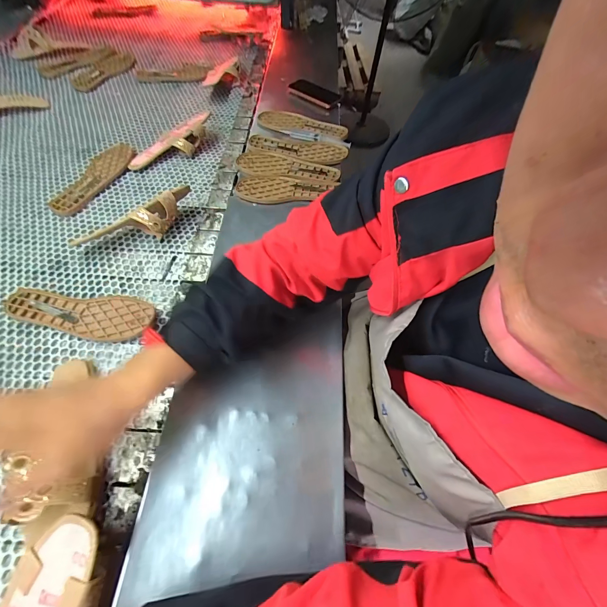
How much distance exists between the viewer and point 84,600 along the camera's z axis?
28.2cm

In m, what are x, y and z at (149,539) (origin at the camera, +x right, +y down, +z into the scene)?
(-0.175, 0.269, 0.336)

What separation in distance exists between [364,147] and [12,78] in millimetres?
1573

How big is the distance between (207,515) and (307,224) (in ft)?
1.207

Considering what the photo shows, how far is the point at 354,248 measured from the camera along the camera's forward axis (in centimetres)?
32.7

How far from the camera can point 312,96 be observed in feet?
2.745

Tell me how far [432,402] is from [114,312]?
1.672ft

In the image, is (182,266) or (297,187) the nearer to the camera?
(182,266)

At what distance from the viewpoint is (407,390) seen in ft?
0.865

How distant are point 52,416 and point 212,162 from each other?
0.646 metres

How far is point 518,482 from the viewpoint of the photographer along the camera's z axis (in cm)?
19.0

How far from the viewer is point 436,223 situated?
21.7 centimetres

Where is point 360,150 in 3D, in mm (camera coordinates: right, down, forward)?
(340, -919, 1766)

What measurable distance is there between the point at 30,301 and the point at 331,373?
52.3 cm

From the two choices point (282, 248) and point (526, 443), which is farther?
point (282, 248)

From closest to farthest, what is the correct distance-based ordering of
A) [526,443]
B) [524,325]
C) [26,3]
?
[524,325], [526,443], [26,3]

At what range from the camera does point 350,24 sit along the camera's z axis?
197.0 cm

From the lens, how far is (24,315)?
0.491m

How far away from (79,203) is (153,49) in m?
0.909

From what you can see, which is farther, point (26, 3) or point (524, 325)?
point (26, 3)

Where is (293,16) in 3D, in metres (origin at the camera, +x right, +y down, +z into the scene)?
(-0.034, -0.947, 0.972)

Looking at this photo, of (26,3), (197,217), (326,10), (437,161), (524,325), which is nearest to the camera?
(524,325)

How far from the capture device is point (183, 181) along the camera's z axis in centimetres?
68.9
